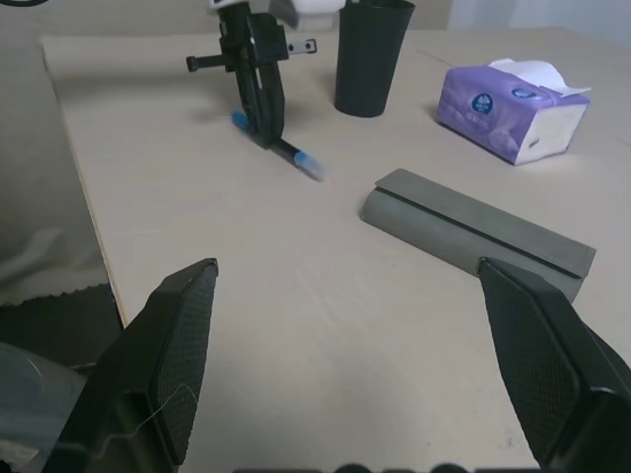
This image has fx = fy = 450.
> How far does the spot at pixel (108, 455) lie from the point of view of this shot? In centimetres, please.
Approximately 7.1 centimeters
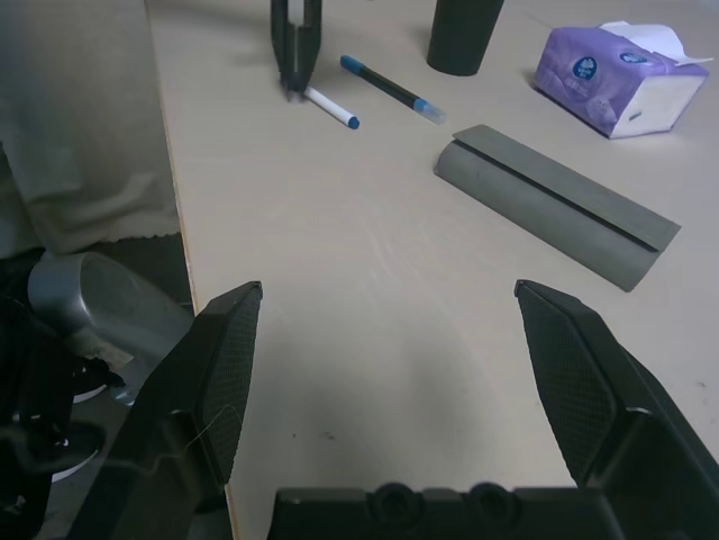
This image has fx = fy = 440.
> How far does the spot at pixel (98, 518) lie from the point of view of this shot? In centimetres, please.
Approximately 6.1 centimeters
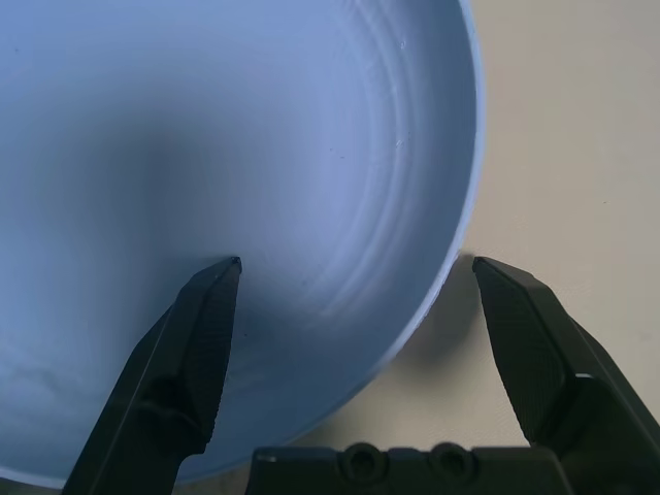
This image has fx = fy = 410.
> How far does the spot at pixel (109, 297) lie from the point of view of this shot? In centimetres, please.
Approximately 14.3 centimeters
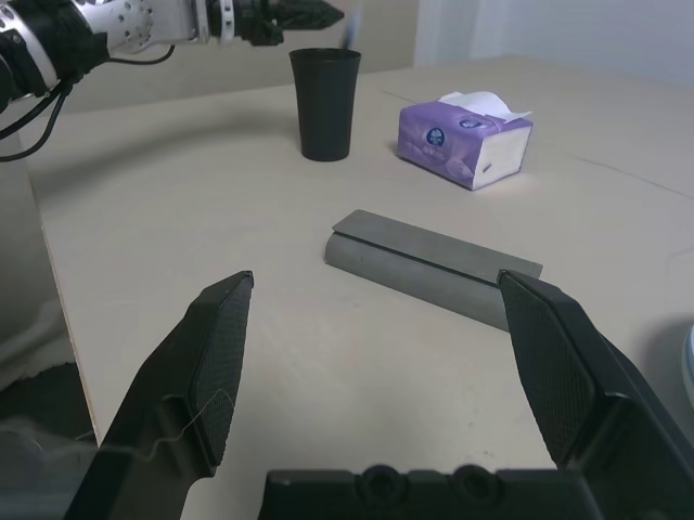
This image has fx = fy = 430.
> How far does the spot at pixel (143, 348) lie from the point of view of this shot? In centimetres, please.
Approximately 27.8 centimeters
